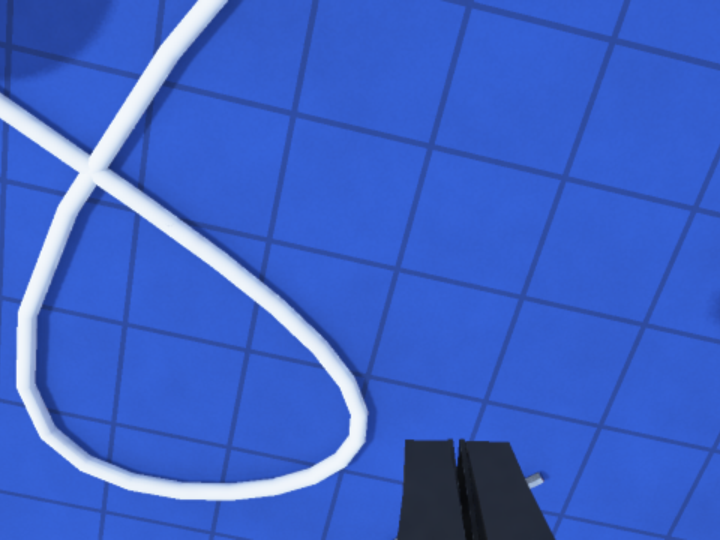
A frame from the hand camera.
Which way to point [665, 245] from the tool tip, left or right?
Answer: right
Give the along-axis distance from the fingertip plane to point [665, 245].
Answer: approximately 3.6 inches
